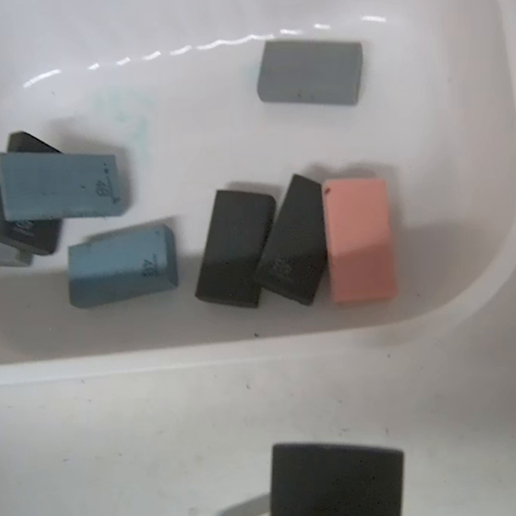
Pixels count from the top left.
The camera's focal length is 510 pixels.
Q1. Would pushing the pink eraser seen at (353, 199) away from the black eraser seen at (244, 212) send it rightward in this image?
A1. yes

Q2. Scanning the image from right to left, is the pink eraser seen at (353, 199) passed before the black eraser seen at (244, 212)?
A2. yes

